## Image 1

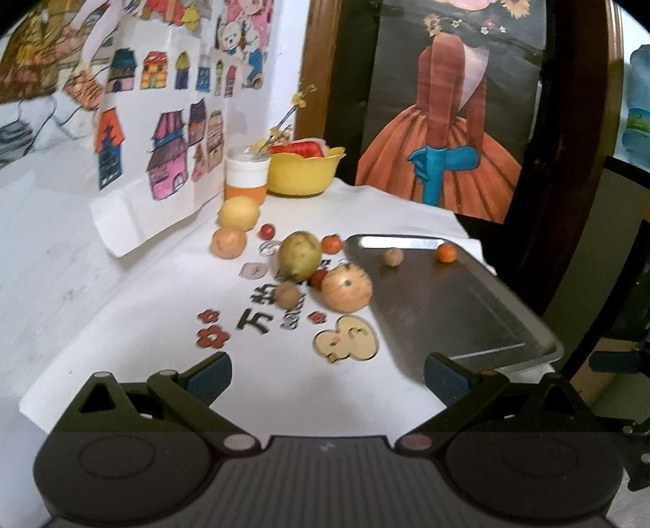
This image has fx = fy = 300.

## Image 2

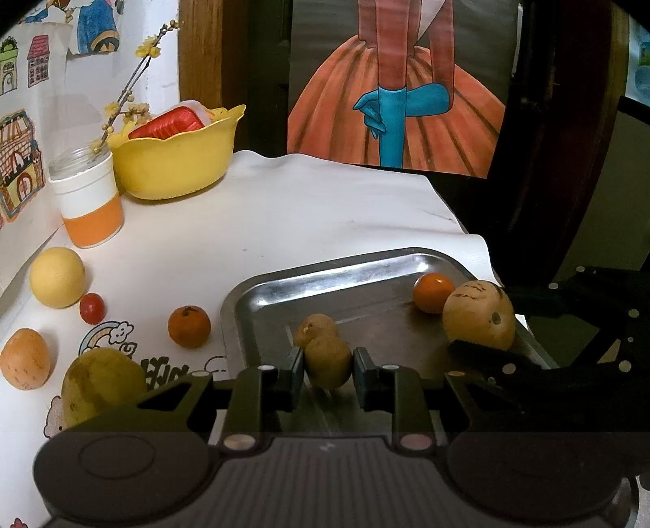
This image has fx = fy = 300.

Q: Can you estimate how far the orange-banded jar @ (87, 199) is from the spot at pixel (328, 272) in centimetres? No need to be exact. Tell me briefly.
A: About 27cm apart.
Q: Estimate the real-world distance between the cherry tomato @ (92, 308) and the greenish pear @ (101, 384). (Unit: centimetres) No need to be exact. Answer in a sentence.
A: They're about 11cm apart.
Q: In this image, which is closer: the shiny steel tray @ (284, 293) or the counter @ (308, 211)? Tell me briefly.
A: The shiny steel tray, it seems.
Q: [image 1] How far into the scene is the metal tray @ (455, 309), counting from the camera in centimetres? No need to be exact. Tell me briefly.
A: Looks like 35cm.
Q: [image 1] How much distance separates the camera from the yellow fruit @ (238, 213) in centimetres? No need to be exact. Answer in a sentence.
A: Its depth is about 43cm.
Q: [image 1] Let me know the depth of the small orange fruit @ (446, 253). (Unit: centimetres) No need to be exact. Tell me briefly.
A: Roughly 44cm.
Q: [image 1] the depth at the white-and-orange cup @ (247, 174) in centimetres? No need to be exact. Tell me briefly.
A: Roughly 50cm from the viewpoint.
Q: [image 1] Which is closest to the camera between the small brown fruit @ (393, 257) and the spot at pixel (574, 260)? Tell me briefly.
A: Going with the small brown fruit @ (393, 257).
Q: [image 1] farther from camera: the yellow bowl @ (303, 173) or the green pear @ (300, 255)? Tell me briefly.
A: Looks like the yellow bowl.
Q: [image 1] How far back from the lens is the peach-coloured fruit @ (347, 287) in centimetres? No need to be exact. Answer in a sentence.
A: It's 30cm away.
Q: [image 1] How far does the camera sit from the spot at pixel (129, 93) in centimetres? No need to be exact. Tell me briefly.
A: Somewhere near 21cm.
